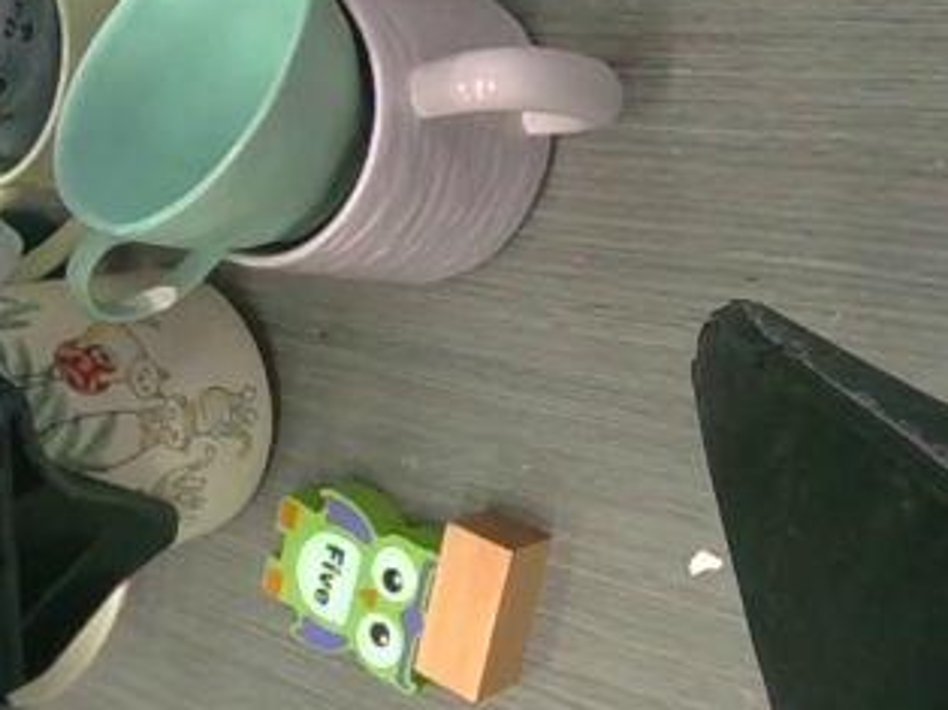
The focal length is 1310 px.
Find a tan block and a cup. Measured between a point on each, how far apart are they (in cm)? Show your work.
Tan block: at (490, 569), depth ≈ 39.4 cm
Cup: at (215, 185), depth ≈ 32.7 cm
Difference across the image ≈ 13.9 cm
Depth difference = 39.4 − 32.7 = 6.7 cm
Straight-line distance = √(difference across the image² + depth difference²) = √(13.9² + 6.7²) = 15.4 cm
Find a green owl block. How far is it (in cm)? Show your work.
Pixel: (348, 575)
Opposite edges: (336, 650), (373, 488)
Span in the image = √((373 − 336)² + (650 − 488)²) = 166 px
Real span ≈ 5.5 cm
Distance = focal length × real span / span in the image = 1310 × 5.5 / 166 = 43.4 cm
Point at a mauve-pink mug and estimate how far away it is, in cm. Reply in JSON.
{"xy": [481, 95], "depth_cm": 34.3}
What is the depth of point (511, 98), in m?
0.34
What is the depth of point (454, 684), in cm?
39.9
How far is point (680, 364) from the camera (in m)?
0.39
